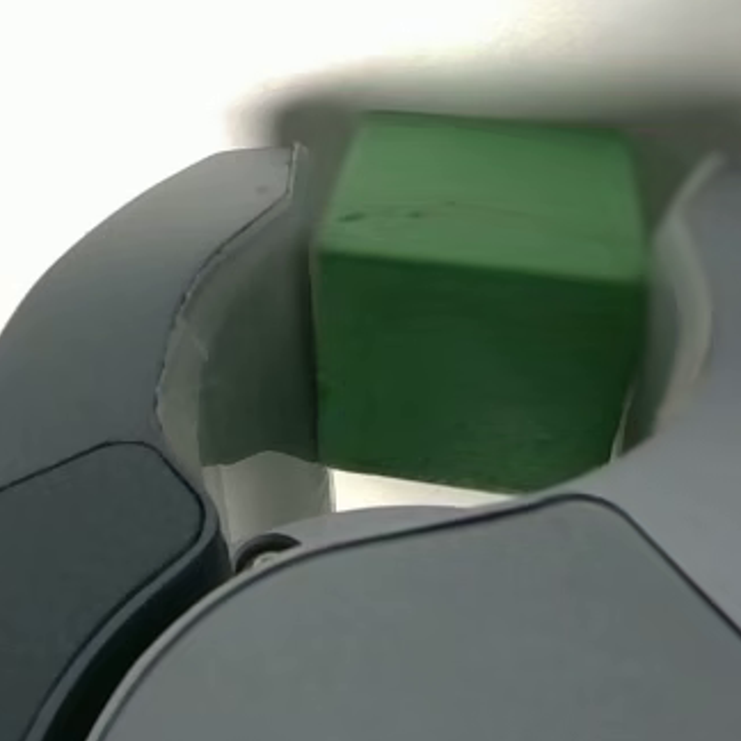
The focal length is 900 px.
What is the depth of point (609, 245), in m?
0.105
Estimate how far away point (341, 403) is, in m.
0.117
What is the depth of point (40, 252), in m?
0.173
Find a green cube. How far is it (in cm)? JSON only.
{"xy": [479, 243], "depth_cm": 10.6}
